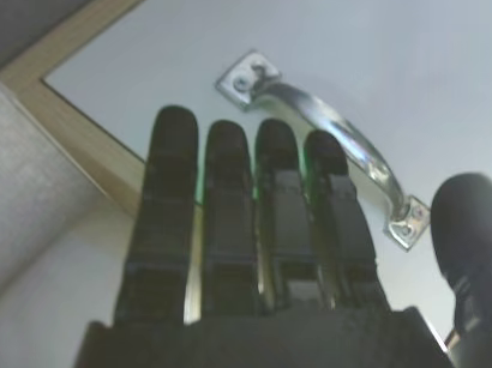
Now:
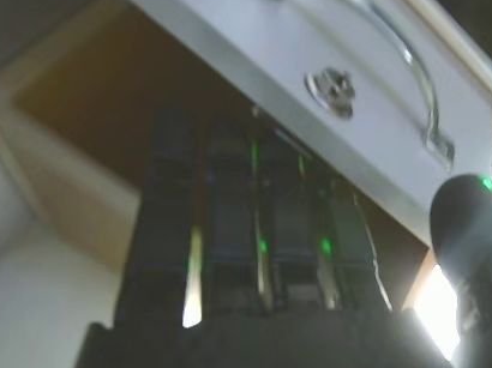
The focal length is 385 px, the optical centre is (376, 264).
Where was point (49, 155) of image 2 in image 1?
[82, 138]
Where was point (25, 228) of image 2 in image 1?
[92, 205]
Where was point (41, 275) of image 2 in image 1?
[103, 252]
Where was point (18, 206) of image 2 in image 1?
[81, 185]
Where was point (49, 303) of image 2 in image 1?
[109, 281]
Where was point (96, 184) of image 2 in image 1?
[128, 171]
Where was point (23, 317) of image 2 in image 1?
[84, 292]
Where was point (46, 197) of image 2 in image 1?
[96, 179]
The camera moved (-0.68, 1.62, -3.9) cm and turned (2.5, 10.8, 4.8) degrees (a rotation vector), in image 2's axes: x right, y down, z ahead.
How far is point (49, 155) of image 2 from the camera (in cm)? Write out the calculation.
In image 1: (82, 138)
Lens distortion: too large to triangulate
Depth: about 18.3 cm
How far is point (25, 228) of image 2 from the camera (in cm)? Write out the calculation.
In image 1: (92, 205)
Lens distortion: too large to triangulate
Depth: about 31.0 cm
